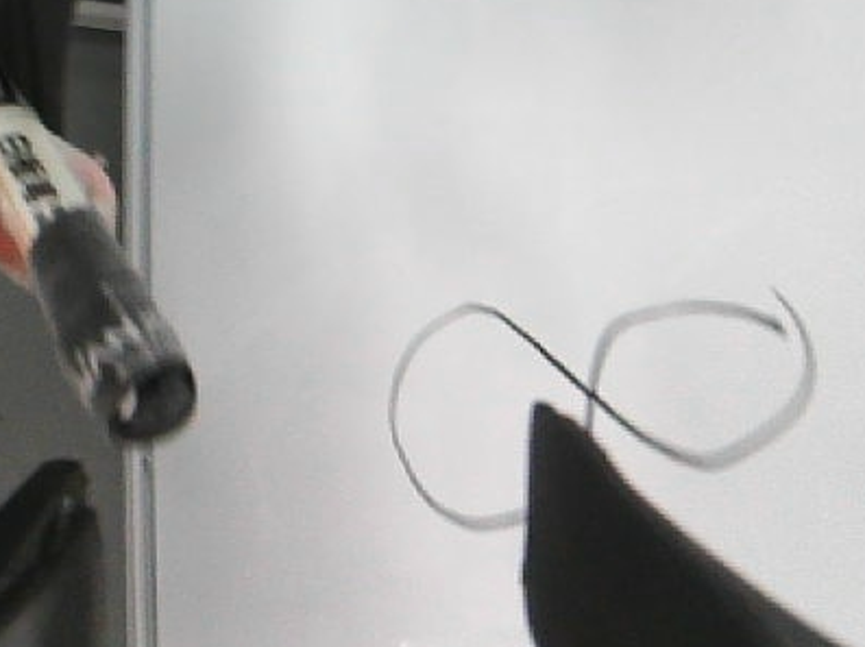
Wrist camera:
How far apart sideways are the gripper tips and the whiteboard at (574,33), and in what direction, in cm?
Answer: 9.6 cm to the right
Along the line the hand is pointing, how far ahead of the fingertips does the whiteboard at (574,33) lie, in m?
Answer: Roughly 0.300 m
